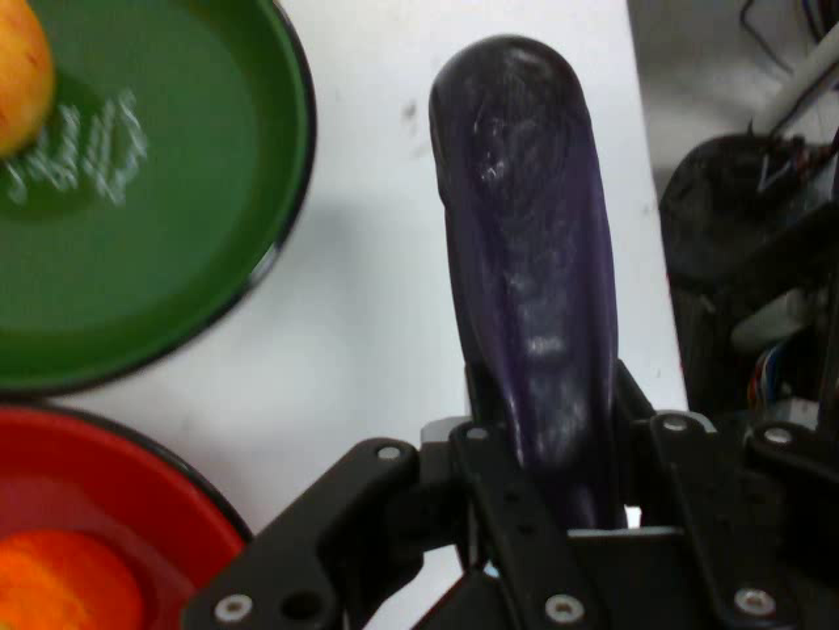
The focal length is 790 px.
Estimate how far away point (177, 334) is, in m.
0.313
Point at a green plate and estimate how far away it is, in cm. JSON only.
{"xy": [172, 211], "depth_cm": 34.6}
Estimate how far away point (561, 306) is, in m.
0.175
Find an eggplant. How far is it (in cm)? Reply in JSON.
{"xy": [531, 263], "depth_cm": 17.6}
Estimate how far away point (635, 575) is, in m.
0.109
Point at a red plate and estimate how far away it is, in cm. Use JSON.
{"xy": [92, 474], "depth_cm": 29.2}
